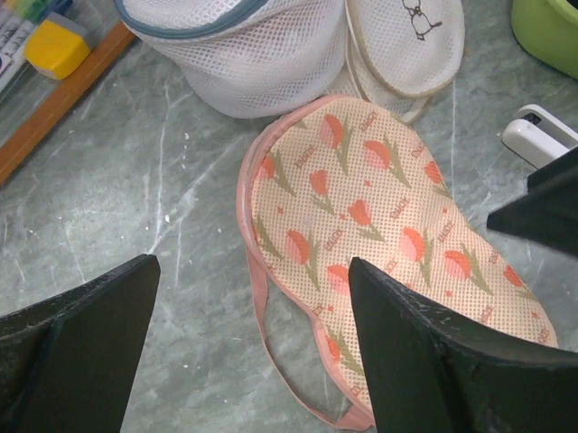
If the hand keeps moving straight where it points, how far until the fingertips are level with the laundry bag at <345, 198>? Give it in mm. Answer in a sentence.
The approach depth from the fingertips to the laundry bag at <345, 198> is about 146 mm.
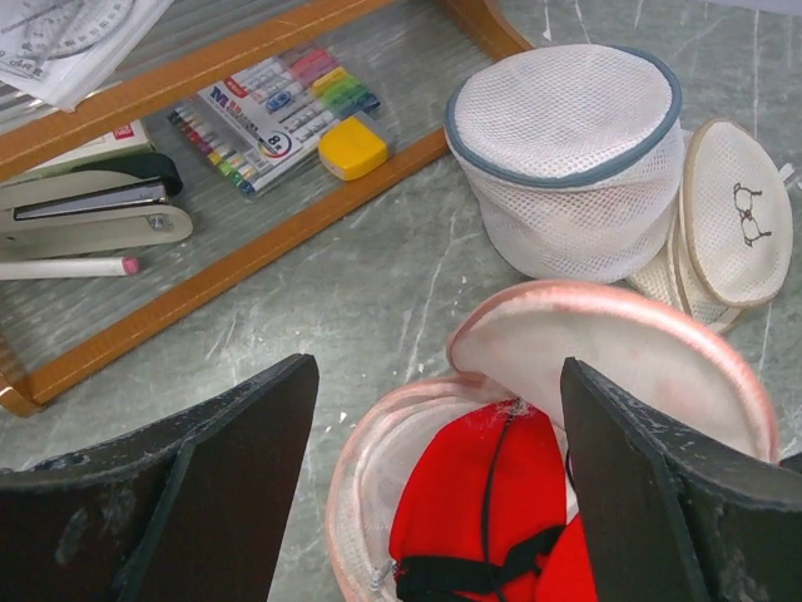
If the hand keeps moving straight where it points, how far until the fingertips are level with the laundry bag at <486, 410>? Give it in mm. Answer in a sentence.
The approach depth from the fingertips to the laundry bag at <486, 410> is about 90 mm.
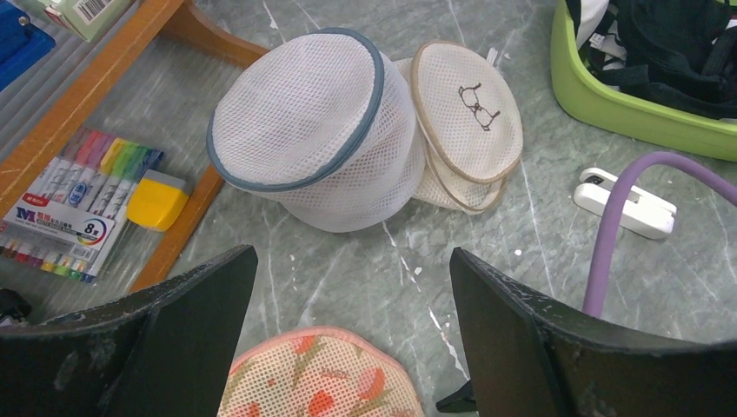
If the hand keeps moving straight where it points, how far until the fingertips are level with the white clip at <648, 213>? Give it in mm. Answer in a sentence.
The approach depth from the fingertips to the white clip at <648, 213> is about 172 mm.
